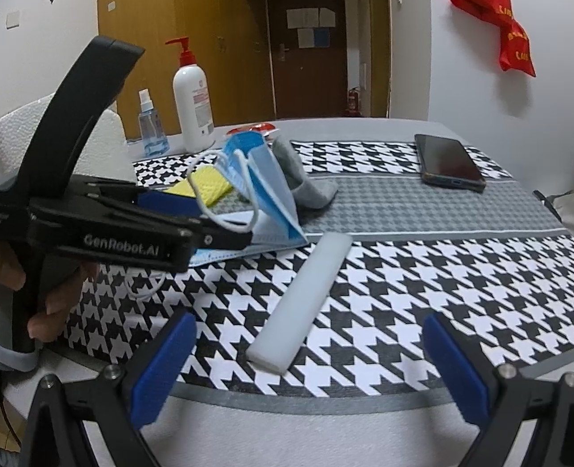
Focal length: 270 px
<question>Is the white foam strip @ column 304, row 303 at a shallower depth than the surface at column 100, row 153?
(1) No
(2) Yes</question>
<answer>2</answer>
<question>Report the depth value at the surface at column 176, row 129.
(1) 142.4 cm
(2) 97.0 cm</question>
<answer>1</answer>
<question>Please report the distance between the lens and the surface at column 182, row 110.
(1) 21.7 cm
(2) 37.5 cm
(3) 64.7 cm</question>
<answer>2</answer>
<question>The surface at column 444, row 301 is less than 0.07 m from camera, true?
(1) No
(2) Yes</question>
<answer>1</answer>
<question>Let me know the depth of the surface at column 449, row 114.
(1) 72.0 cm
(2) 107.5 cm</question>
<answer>2</answer>
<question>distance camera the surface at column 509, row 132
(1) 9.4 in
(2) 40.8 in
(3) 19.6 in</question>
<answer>2</answer>
